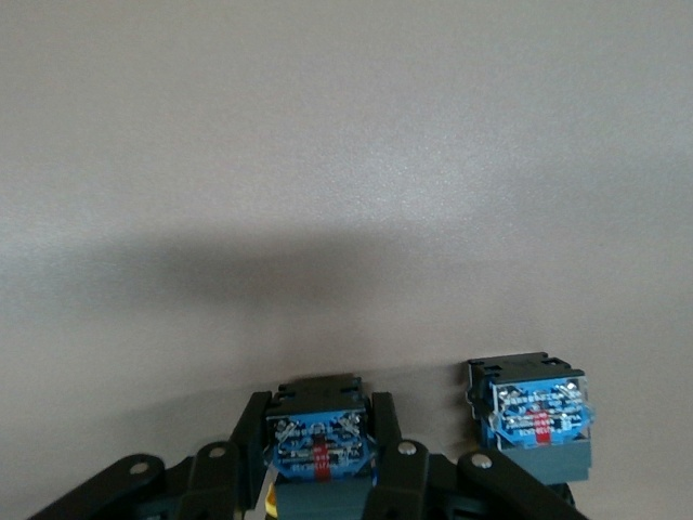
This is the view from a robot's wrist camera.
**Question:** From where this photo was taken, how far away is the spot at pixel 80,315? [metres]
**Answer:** Around 0.160 metres.

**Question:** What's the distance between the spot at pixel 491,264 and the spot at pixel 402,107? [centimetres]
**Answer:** Around 6.9 centimetres.

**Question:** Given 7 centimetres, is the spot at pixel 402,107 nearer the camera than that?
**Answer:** No.

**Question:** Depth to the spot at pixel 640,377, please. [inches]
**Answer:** Around 6.6 inches.

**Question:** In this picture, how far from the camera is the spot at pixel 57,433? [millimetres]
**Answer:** Around 163 millimetres.

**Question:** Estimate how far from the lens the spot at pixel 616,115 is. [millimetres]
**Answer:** Around 159 millimetres.

